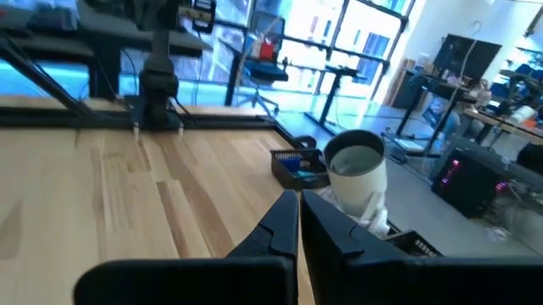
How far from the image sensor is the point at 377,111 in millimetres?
4731

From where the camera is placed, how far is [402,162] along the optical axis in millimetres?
3156

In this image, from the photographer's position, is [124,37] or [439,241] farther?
[439,241]

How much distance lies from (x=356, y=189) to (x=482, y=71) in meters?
3.109

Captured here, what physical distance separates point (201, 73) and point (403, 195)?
2798 millimetres

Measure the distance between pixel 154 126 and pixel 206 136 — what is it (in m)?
0.133

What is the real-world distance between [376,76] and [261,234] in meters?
5.450

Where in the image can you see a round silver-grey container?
(356, 172)

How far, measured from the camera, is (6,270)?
319mm

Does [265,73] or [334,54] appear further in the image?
[334,54]

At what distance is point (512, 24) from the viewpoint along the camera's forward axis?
385.1cm

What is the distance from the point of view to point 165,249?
40.2 cm

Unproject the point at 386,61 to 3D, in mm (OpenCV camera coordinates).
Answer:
(1963, -1628, 4890)

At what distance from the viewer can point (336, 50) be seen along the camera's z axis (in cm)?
443.4

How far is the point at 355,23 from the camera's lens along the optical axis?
4.338 meters

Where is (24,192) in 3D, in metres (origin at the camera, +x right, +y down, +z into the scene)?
(-0.395, 0.064, 0.423)

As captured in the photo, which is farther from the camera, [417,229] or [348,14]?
[348,14]

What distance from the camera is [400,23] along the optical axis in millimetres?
4652
